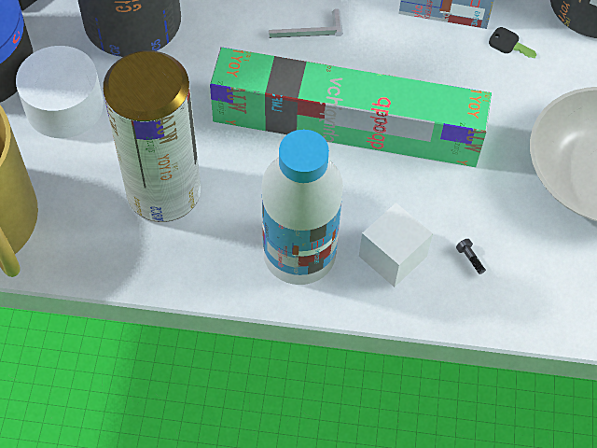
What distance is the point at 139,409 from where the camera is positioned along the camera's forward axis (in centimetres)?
154.6

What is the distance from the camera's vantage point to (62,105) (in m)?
0.796

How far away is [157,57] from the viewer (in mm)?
696

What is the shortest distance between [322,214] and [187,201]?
126 mm

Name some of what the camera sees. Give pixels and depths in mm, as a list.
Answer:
- bolt (470, 254): 776 mm
- box (350, 106): 786 mm

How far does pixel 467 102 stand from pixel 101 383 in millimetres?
921

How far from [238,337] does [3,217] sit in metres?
0.887

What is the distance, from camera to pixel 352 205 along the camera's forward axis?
0.802 metres

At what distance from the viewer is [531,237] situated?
0.793 metres

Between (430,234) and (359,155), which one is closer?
(430,234)

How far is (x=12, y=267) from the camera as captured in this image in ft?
2.344

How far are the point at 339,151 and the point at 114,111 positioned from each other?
0.661ft

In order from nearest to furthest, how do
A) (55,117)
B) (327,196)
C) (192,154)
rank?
(327,196), (192,154), (55,117)

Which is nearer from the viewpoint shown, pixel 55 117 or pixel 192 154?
pixel 192 154

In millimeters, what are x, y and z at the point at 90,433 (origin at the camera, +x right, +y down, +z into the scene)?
(-283, 285, 1528)

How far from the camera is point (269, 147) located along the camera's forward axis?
82.5 centimetres

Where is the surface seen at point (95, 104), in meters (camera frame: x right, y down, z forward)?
(-0.148, -0.087, 0.818)

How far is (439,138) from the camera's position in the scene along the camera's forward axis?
0.796 meters
